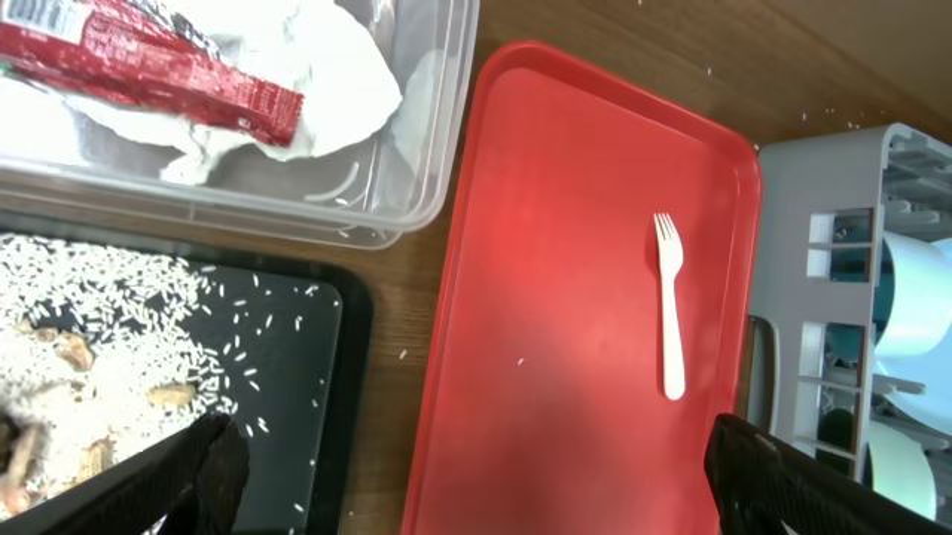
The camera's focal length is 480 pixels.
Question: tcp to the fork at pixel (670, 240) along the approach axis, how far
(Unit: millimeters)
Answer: I'd say 306 millimeters.

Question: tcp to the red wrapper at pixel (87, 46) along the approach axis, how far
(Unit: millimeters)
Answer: I'd say 154 millimeters.

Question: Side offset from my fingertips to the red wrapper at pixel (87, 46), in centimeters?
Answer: Estimate: 16.6 centimeters to the left.

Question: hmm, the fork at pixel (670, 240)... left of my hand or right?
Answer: Confirmed: right.

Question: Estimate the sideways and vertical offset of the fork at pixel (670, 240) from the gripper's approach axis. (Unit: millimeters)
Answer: Move 163 millimeters to the right and 85 millimeters down.

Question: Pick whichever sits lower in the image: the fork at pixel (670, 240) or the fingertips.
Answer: The fingertips are lower in the image.

